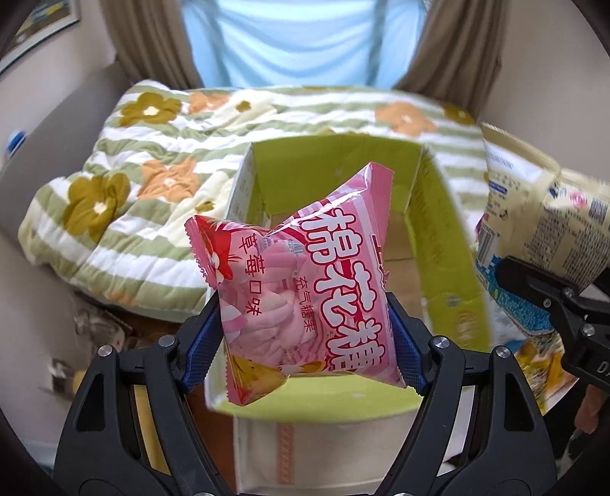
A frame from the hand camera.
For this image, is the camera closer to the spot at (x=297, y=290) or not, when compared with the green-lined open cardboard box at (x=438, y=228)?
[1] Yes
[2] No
[1] Yes
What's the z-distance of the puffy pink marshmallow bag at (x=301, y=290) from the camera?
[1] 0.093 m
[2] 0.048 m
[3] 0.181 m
[1] 0.093 m
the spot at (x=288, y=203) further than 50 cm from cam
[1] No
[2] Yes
[1] No
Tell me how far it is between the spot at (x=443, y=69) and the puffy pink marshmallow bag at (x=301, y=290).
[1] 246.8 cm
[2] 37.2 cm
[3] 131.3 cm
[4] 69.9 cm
[3] 131.3 cm
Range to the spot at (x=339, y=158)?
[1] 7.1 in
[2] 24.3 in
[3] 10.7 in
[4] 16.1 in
[3] 10.7 in
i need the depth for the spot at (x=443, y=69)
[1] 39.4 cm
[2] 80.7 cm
[2] 80.7 cm
